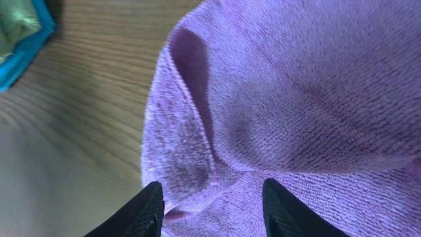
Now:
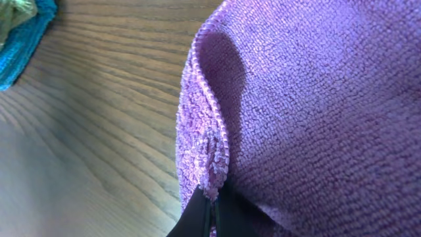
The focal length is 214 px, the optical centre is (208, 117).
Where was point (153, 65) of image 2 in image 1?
[135, 70]
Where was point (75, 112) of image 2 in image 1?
[72, 107]
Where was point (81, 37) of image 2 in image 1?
[77, 49]
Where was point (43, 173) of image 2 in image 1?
[39, 162]
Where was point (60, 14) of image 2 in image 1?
[58, 29]
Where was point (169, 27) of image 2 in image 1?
[145, 44]
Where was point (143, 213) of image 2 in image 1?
[128, 179]
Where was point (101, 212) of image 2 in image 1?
[94, 185]
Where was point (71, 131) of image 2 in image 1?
[67, 123]
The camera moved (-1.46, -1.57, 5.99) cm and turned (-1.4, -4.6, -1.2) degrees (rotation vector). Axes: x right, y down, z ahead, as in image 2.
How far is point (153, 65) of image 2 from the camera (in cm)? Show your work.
In image 1: (135, 70)
Lens distortion: small
With the camera's turn undone = (135, 70) rotated by (1.4, 4.6, 1.2) degrees = (154, 64)
Shift in x = 154 - 153 = 1 px, too small to triangulate
Depth by eye ≈ 13.7 cm
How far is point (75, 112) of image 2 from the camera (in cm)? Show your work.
In image 1: (72, 107)
Lens distortion: small
With the camera's turn undone = (72, 107) rotated by (1.4, 4.6, 1.2) degrees = (95, 100)
Shift in x = 95 - 75 = 20 px
Pixels from centre = 95 - 208 = -113 px
Depth = (focal length * move right - pixels from centre * move ahead) / shift = (214 * (-1.46) - (-113) * 5.99) / 20 = (-312.44 - (-676.87)) / 20 = 364.43 / 20 = 18.2 cm
